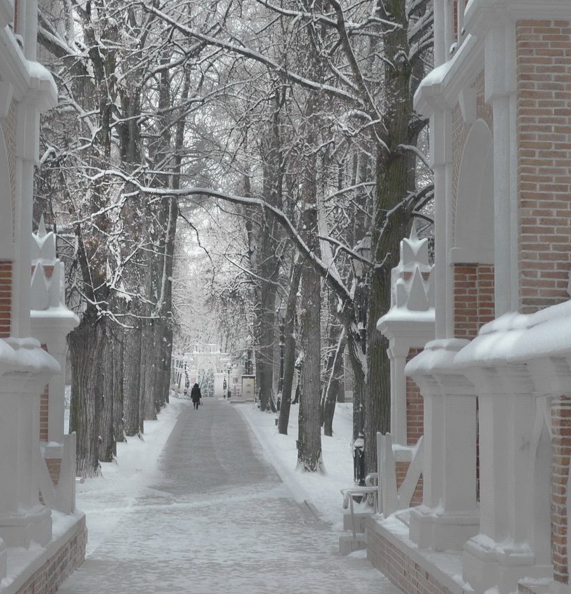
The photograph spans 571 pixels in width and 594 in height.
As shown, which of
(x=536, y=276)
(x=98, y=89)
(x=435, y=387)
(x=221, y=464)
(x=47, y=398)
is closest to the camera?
(x=536, y=276)

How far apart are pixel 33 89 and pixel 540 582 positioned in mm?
6308

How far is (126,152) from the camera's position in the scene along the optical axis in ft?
68.7

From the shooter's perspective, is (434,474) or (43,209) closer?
(434,474)

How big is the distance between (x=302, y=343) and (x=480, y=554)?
14637 mm

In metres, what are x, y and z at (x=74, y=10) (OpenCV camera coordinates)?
(-3.82, -5.19, 19.15)

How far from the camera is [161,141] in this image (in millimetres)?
24950

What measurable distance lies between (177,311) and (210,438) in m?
16.5

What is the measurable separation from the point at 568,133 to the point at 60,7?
1619 cm

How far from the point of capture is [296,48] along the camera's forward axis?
1571cm

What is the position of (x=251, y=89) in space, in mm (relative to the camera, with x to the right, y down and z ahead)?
(-595, -3574, 18345)

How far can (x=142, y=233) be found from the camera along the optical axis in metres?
20.0

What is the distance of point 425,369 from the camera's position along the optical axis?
9.77m

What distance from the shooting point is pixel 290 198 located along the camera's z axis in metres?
17.5

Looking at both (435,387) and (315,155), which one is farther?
(315,155)

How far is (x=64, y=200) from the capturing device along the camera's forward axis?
1764 centimetres

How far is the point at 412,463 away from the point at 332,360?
19781 millimetres

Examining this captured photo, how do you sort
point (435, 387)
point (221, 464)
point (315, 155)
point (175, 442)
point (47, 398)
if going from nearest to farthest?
point (435, 387) → point (47, 398) → point (315, 155) → point (221, 464) → point (175, 442)

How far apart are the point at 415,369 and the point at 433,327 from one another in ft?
7.80

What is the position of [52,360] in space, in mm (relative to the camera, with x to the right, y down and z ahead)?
(-2266, 614, 10178)

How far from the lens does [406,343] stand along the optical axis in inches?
486

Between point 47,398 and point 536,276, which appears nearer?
point 536,276

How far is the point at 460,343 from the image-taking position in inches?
381
